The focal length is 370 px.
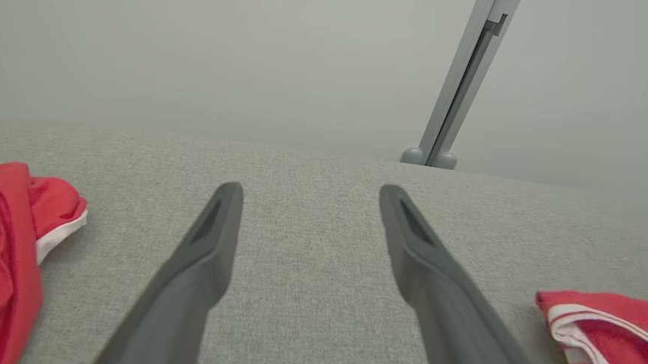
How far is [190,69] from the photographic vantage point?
24.08 inches

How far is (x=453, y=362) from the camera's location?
0.202 feet

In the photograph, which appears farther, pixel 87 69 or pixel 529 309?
pixel 87 69

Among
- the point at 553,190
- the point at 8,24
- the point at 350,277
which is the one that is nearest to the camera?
the point at 350,277

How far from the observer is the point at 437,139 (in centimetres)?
72.3

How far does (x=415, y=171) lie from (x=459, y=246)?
0.128 m

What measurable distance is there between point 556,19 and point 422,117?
0.870 feet

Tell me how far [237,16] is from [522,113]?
54.0cm

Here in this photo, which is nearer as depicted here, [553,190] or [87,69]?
[553,190]

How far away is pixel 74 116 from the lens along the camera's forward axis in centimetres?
65.4

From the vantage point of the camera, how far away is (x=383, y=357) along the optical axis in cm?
20.4

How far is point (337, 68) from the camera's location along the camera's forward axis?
61.8 cm

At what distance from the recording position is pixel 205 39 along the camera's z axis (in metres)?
0.583

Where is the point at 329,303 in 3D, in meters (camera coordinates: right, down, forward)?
(0.003, 0.076, 0.227)

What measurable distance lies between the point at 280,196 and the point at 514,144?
591 millimetres

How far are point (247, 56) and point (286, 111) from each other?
116mm

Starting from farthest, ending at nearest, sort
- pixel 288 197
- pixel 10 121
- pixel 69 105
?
pixel 69 105
pixel 10 121
pixel 288 197

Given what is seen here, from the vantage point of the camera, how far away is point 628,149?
725 mm

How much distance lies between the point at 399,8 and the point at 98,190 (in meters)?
0.497

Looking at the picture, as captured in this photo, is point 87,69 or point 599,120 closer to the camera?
point 87,69

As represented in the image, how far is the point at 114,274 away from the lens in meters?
0.218

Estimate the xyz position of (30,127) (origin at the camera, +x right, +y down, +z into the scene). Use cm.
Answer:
(-29.8, -5.5, 35.7)

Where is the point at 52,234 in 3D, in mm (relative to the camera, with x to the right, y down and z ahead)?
(-153, 30, 201)
